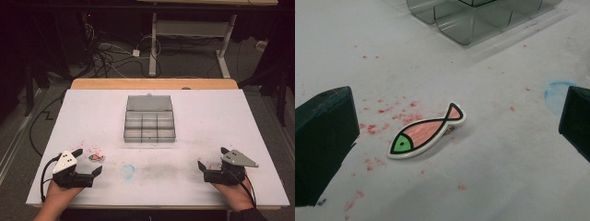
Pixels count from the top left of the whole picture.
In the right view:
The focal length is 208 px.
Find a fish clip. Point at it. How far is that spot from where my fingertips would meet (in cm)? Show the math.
Where the fingertips would meet: at (458, 98), depth: about 10.8 cm
Fish clip: at (429, 132), depth: about 13.8 cm
Forward = object depth - fingertip depth = 13.8 - 10.8 = 3.0 cm
Right of the fingertips: about -1.8 cm
Down from the fingertips: about 2.1 cm
Total distance = sqrt(forward^2 + right^2 + down^2) = sqrt(3.0^2 + (-1.8)^2 + 2.1^2) = 4.1 cm
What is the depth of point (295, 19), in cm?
25.2
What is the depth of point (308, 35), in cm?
22.9
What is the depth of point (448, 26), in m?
0.23
